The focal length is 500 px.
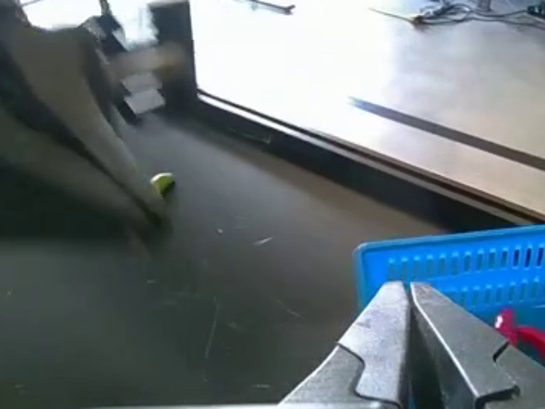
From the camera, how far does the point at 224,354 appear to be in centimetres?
29.2

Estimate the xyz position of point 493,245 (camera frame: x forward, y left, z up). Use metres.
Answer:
(0.252, -0.119, -0.022)

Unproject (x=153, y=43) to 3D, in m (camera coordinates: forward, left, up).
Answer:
(0.216, 0.047, 0.065)

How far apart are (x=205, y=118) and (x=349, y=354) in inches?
17.80

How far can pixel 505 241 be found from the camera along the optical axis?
0.819 ft

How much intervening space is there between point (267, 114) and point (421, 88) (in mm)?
2035

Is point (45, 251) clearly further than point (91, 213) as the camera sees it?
Yes

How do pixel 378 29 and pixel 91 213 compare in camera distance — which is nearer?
pixel 91 213

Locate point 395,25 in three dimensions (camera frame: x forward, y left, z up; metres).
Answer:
(2.959, -0.747, 1.086)

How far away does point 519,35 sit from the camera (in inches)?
103.56

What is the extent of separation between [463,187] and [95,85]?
261mm

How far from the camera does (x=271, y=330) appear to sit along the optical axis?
0.30 meters

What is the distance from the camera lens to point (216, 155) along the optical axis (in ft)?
1.50

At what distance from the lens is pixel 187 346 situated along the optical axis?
0.986ft

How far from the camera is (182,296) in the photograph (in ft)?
1.09

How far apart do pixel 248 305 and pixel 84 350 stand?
96 millimetres

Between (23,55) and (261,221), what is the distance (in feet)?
0.76

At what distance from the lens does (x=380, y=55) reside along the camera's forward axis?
2.66 metres

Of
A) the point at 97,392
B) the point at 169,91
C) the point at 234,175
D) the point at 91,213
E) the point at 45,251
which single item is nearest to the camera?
the point at 91,213

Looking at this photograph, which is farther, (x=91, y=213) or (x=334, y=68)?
(x=334, y=68)

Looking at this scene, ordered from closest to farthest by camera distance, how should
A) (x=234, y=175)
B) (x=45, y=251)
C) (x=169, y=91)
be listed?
(x=169, y=91), (x=45, y=251), (x=234, y=175)

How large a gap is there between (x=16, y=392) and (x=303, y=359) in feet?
0.51

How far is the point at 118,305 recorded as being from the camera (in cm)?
33.6
